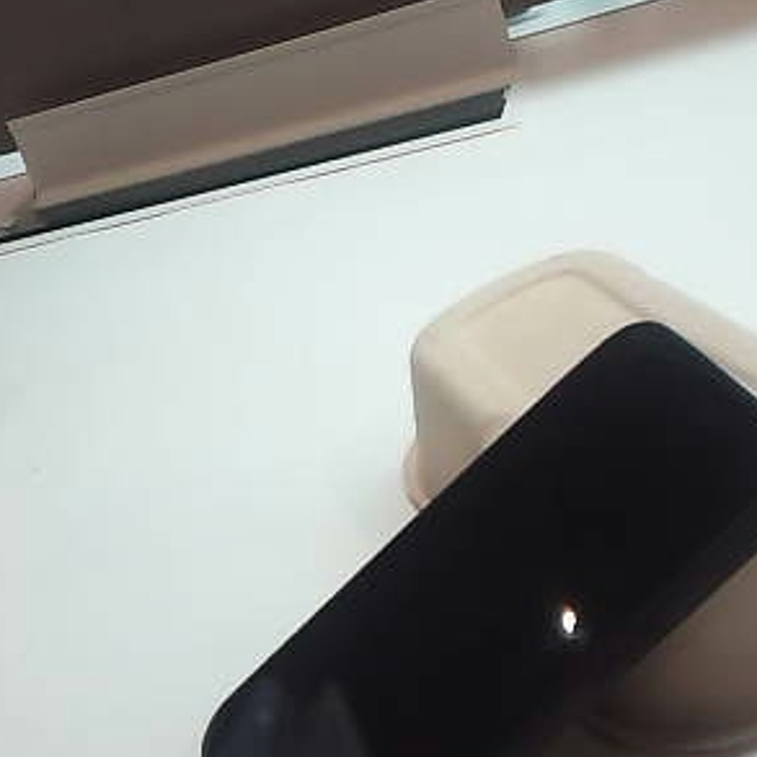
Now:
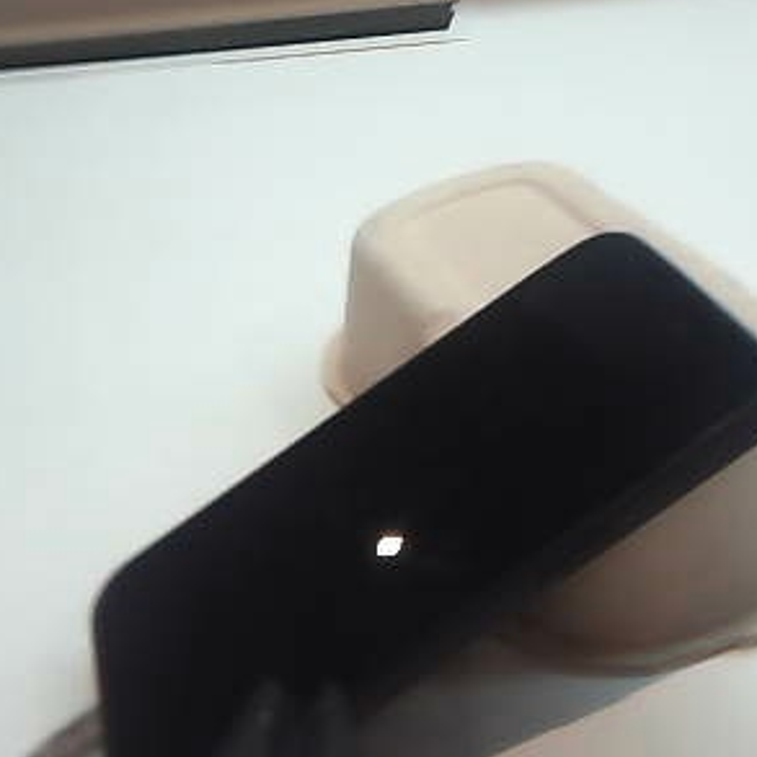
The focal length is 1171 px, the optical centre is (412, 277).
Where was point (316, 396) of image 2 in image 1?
[398, 502]
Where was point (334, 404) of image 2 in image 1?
[413, 509]
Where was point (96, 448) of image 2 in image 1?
[201, 580]
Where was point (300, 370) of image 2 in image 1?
[383, 477]
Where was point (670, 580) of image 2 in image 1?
[742, 658]
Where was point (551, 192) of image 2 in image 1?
[593, 279]
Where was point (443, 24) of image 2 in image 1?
[496, 113]
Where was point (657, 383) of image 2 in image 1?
[691, 470]
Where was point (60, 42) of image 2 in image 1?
[145, 183]
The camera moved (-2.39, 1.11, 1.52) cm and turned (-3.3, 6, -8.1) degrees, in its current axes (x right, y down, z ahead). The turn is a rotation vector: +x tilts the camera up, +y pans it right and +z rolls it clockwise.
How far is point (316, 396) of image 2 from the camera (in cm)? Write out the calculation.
Match in image 1: (398, 502)
Lens distortion: small
With the camera's turn undone = (398, 502) rotated by (3.3, -6, 8.1) degrees = (249, 422)
Disparity in x = 249 - 316 = -67 px
Pixels from centre = 249 - 412 = -163 px
Depth = (focal length · move right - pixels from centre · move ahead) / disparity = (1171 · (-2.39) - (-163) · 1.52) / (-67) = (-2798.69 - (-247.76)) / (-67) = -2550.93 / (-67) = 38.1 cm
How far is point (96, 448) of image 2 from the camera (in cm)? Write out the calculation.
Match in image 1: (201, 580)
Lens distortion: small
With the camera's turn undone = (201, 580) rotated by (3.3, -6, 8.1) degrees = (38, 474)
Disparity in x = 38 - 96 = -58 px
Pixels from centre = 38 - 412 = -374 px
Depth = (focal length · move right - pixels from centre · move ahead) / disparity = (1171 · (-2.39) - (-374) · 1.52) / (-58) = (-2798.69 - (-568.48)) / (-58) = -2230.21 / (-58) = 38.5 cm
